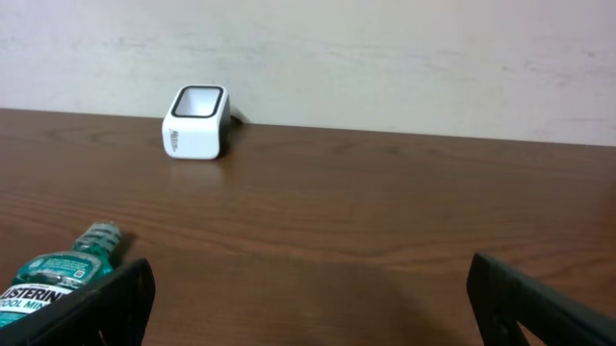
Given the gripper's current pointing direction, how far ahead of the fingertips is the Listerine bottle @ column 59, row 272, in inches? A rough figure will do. approx. 4in
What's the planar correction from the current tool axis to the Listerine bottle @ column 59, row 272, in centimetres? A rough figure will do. left 19cm, down 10cm
